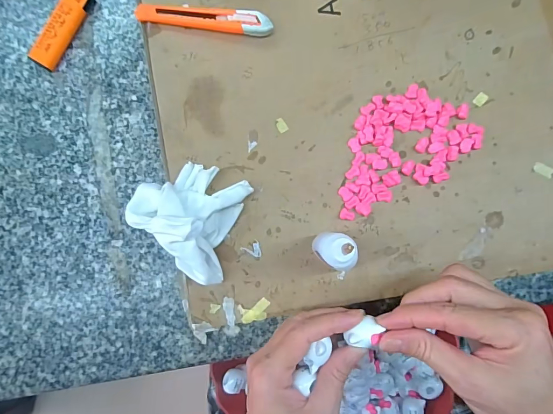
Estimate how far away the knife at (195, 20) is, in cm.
30.9
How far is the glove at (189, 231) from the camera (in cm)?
28.3
